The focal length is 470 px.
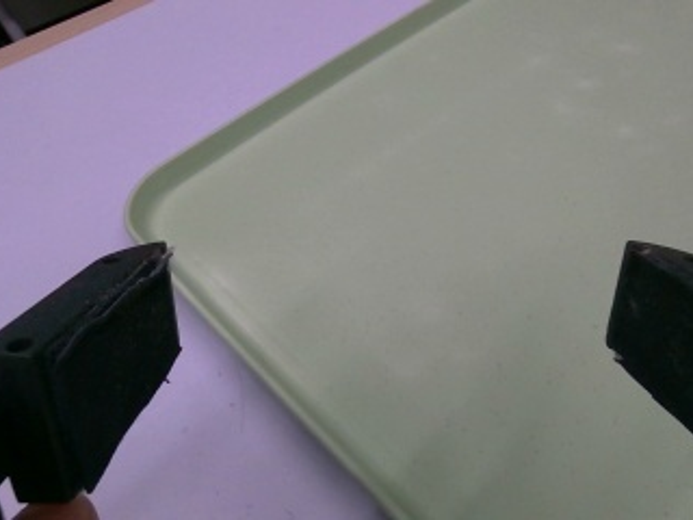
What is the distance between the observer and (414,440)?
14.9cm

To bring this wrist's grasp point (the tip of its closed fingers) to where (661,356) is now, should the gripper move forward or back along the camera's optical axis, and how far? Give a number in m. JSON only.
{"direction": "back", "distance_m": 0.031}

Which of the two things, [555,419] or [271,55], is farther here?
[271,55]

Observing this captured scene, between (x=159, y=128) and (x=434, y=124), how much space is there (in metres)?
0.161

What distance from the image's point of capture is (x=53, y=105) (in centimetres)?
31.4

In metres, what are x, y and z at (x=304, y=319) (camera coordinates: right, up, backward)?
(-0.016, -0.023, -0.183)

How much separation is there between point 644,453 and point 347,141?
0.184 m

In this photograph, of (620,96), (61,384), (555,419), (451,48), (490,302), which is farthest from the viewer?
(451,48)

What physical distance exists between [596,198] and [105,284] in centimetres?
19.6

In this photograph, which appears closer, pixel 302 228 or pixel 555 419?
pixel 555 419

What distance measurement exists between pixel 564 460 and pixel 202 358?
5.09 inches

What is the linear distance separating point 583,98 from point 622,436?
17.9 centimetres

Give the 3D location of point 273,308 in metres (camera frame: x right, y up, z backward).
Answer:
(-0.029, -0.019, -0.187)

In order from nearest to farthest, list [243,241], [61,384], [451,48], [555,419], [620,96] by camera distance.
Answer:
[61,384] → [555,419] → [243,241] → [620,96] → [451,48]

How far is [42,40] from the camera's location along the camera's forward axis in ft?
1.377

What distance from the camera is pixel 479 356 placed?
0.164 meters

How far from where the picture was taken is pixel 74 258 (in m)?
0.222

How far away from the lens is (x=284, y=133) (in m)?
0.257

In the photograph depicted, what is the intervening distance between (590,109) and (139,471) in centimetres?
25.8

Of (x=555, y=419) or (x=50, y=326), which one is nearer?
(x=50, y=326)

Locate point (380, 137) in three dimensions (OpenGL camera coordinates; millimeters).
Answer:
(18, 64, -245)

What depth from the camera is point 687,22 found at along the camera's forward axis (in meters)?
0.279

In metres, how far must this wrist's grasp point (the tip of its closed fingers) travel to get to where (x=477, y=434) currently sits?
0.071

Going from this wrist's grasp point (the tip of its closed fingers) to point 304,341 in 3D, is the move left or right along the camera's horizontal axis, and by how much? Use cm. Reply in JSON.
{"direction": "left", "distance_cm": 2.9}

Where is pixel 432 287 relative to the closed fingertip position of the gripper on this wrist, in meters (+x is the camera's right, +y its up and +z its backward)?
(0.021, -0.009, -0.073)

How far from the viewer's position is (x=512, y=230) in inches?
7.73

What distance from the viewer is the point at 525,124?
0.779 ft
